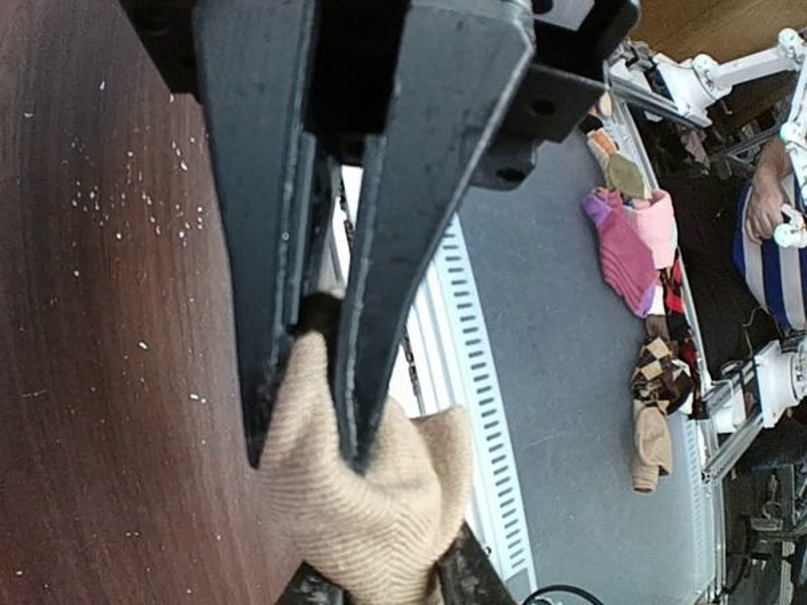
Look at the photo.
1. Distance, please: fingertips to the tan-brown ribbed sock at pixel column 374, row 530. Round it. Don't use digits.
Three centimetres.
